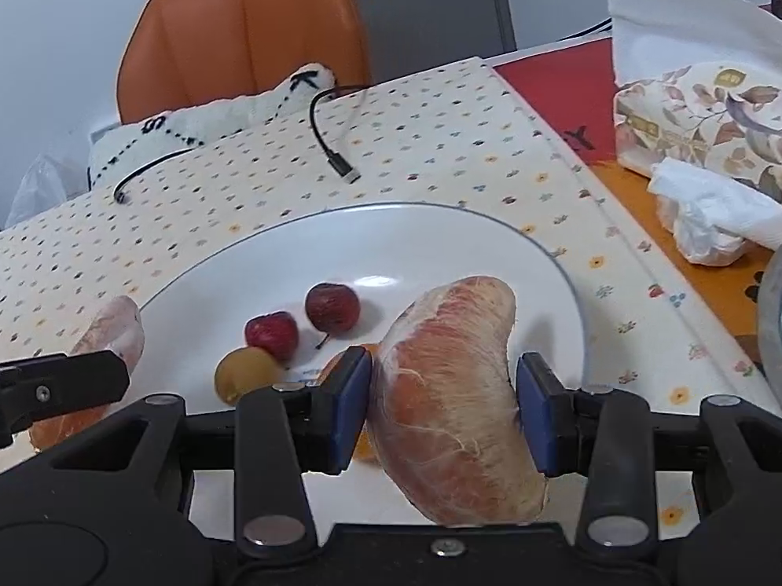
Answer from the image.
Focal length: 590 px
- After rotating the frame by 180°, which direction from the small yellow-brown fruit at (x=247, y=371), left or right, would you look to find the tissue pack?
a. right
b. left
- b
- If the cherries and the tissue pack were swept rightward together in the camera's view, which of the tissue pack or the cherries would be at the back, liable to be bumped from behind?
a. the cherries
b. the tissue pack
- a
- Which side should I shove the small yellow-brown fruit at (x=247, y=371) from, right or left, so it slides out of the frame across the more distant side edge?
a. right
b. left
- b
